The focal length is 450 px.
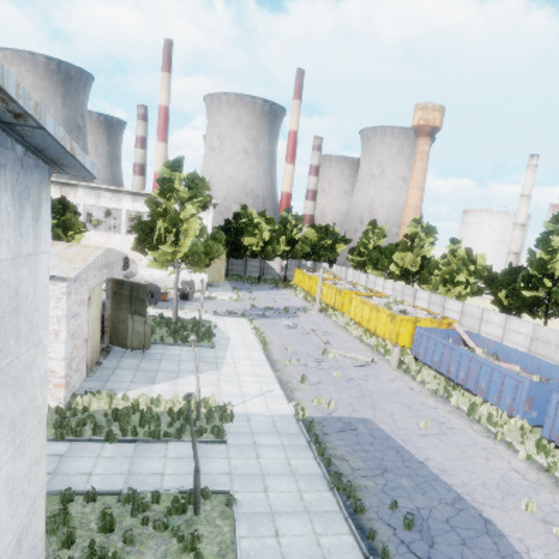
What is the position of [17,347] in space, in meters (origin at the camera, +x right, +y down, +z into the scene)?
(-3.60, 0.98, 6.37)

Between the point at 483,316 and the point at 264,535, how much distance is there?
29559mm

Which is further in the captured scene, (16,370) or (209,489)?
(209,489)

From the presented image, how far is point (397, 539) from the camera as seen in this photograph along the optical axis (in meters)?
11.0

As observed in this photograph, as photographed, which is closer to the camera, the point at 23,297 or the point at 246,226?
the point at 23,297

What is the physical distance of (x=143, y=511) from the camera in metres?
11.3

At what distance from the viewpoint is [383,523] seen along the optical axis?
11.7 meters

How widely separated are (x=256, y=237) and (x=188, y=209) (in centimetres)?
3631

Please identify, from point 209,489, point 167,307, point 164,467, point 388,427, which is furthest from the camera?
point 167,307

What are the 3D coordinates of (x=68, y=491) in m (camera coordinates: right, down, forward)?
(-5.48, 5.58, 11.56)

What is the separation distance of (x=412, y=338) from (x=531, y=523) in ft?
71.9

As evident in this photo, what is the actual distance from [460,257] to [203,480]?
36688mm

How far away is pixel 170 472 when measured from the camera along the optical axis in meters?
13.3

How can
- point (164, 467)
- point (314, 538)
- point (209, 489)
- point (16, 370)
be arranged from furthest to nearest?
point (164, 467) → point (209, 489) → point (314, 538) → point (16, 370)

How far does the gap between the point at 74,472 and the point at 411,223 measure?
153 ft

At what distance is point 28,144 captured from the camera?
6095 mm

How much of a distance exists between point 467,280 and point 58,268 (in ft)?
119

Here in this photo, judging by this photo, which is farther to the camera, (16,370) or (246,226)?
(246,226)

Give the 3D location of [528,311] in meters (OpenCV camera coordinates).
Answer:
(18.92, 2.51, 33.15)

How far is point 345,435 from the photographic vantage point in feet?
56.5

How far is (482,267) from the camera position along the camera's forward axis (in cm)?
4690

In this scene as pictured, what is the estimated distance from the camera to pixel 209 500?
12.1 meters

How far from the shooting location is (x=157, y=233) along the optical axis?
3062 centimetres
